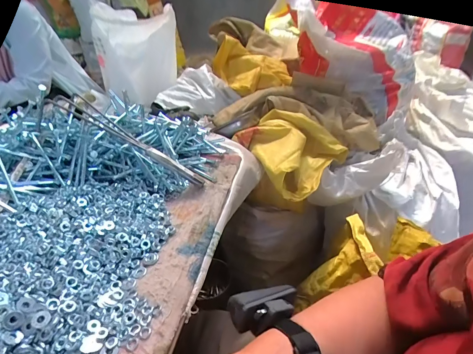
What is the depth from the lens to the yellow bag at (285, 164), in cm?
67.2
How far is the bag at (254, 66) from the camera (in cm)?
85.2
